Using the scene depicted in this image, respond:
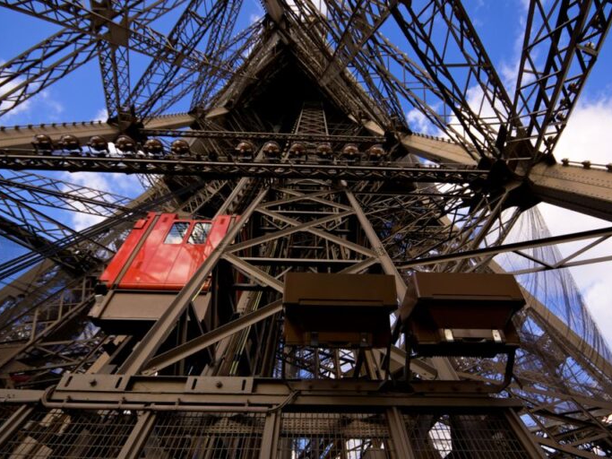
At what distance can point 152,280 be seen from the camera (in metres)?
5.57

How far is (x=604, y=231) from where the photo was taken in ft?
14.9

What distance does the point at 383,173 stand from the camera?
7780 mm

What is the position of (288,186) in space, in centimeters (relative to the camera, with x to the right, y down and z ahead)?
(-69, -169, 1294)

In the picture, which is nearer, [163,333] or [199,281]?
[163,333]

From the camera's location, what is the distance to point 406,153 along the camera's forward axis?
14619 mm

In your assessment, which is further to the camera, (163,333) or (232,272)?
(232,272)

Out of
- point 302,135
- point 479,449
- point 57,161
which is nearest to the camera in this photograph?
point 479,449

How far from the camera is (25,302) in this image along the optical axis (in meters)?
13.4

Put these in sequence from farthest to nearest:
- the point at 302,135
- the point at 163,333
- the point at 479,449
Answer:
the point at 302,135 → the point at 163,333 → the point at 479,449

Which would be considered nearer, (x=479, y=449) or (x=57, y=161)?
(x=479, y=449)

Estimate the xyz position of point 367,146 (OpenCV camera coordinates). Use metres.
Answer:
(3.25, -4.33, 16.83)

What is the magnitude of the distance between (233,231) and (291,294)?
3711 mm

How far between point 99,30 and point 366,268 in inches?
504

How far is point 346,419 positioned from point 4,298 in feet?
52.0

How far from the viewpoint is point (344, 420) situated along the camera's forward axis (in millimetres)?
2966

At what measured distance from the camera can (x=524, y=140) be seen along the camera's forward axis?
655 cm

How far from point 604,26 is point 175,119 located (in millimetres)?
18513

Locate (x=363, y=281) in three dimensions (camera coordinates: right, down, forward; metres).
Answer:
(0.49, 0.44, 2.75)

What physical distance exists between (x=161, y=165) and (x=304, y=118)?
602 inches

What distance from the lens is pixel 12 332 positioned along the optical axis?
12257 millimetres

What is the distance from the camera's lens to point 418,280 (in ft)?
8.80

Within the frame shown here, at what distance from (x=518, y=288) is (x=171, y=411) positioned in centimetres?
317
